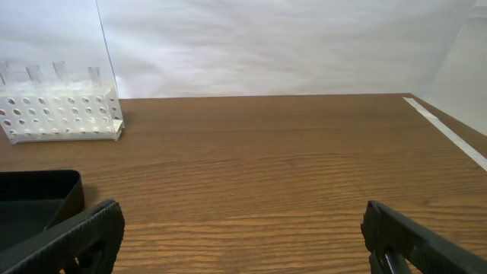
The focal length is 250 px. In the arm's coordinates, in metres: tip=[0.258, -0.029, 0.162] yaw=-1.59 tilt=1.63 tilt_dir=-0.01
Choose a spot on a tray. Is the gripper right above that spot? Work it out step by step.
Tray: at (34, 197)
Spot straight below the gripper: below the picture
Offset right in the picture ≈ -0.278 m
Offset up in the picture ≈ 0.145 m
Picture right, in the arm's axes = (cos(yaw), sin(yaw)) = (cos(-1.59), sin(-1.59)) = (-0.019, -1.000)
Picture up, in the arm's axes = (-sin(yaw), cos(yaw)) = (1.000, -0.019)
Move = offset right × picture right + offset up × picture up = -0.278 × (-0.019, -1.000) + 0.145 × (1.000, -0.019) = (0.150, 0.275) m
New position = tip + move = (0.258, -0.029) + (0.150, 0.275) = (0.408, 0.246) m
Length of the move = √(0.150² + 0.275²) = 0.313 m
Lined up (within 0.02 m)? 0.313 ≥ 0.02, so no
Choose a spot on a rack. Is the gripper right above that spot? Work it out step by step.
Rack: at (62, 113)
Spot straight below the gripper: below the picture
Offset right in the picture ≈ -0.326 m
Offset up in the picture ≈ 0.286 m
Picture right, in the arm's axes = (cos(yaw), sin(yaw)) = (cos(-1.59), sin(-1.59)) = (-0.019, -1.000)
Picture up, in the arm's axes = (-sin(yaw), cos(yaw)) = (1.000, -0.019)
Move = offset right × picture right + offset up × picture up = -0.326 × (-0.019, -1.000) + 0.286 × (1.000, -0.019) = (0.292, 0.321) m
New position = tip + move = (0.258, -0.029) + (0.292, 0.321) = (0.550, 0.292) m
Length of the move = √(0.292² + 0.321²) = 0.434 m
Lined up (within 0.02 m)? 0.434 ≥ 0.02, so no
